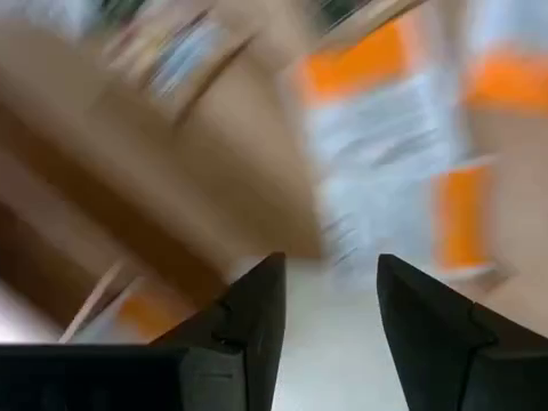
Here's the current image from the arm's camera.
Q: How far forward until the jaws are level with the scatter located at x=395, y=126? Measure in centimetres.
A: 8.5 centimetres
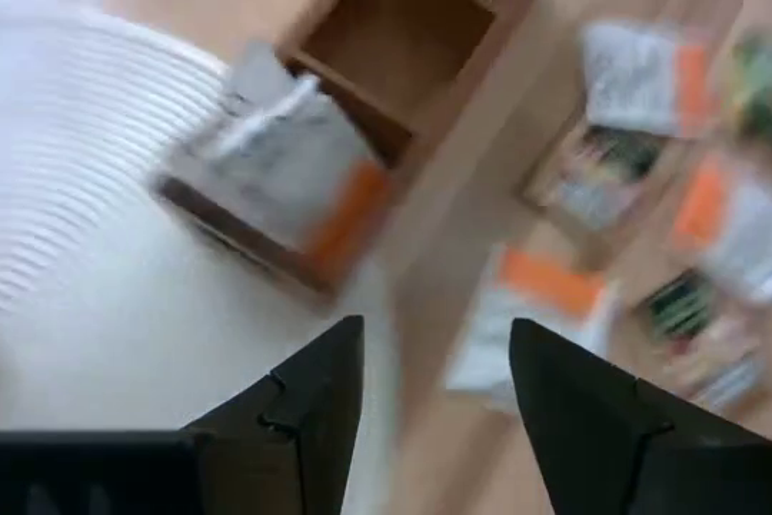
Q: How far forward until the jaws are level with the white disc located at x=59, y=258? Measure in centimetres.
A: 9.6 centimetres
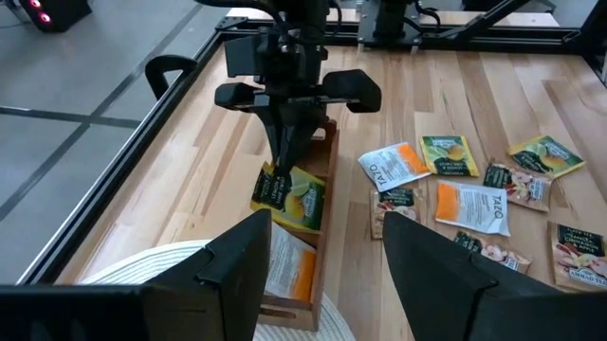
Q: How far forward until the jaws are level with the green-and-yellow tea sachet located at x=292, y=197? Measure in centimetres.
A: 21.4 centimetres
